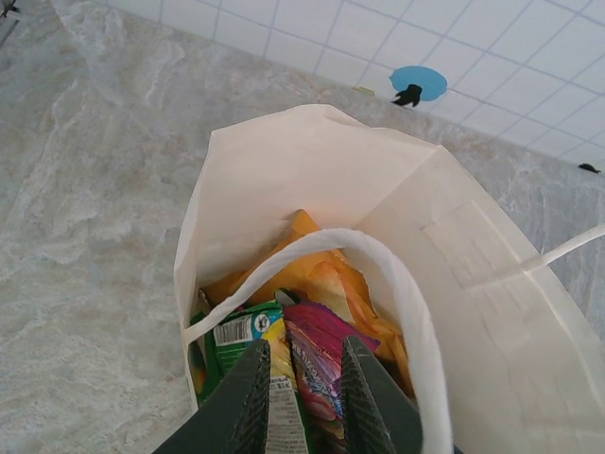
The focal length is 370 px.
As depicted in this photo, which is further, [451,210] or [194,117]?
[194,117]

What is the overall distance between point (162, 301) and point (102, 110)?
23.3 centimetres

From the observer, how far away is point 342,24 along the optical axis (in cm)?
49.0

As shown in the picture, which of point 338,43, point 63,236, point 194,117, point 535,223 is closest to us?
point 63,236

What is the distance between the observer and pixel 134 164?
1.331 ft

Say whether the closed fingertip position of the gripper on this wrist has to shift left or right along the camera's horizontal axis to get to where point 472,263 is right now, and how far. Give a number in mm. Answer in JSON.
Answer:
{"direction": "right", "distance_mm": 86}

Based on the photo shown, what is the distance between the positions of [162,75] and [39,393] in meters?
0.367

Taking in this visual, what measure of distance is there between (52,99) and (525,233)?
639mm

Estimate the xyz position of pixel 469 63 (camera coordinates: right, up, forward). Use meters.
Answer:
(0.238, 0.234, 0.521)

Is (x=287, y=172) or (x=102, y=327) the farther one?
(x=102, y=327)

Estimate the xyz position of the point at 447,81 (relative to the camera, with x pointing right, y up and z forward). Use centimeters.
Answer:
(22.0, 22.0, 55.3)

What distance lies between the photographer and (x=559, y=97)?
0.555 m

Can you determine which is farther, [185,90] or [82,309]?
[185,90]

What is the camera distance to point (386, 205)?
0.218m

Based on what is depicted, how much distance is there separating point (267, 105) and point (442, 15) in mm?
250

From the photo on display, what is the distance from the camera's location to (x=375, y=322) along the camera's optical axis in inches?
9.45

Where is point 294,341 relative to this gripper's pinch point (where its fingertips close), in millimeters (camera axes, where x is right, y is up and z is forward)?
(-6, -41, 145)

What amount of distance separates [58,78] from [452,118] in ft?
1.857

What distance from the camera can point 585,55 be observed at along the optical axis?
1.608 ft

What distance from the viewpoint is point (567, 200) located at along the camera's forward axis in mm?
603

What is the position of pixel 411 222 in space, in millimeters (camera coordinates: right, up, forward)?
(62, 3, 208)

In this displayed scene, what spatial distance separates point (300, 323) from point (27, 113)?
0.376m

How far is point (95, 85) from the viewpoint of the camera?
42.9cm

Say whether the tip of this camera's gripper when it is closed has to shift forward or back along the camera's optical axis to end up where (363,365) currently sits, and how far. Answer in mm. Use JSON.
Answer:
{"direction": "back", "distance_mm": 20}

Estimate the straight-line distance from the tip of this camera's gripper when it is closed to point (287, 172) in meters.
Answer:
0.121

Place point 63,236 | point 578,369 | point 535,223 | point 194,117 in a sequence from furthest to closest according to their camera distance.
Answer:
point 535,223, point 194,117, point 63,236, point 578,369

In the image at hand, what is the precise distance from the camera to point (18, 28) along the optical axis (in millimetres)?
428
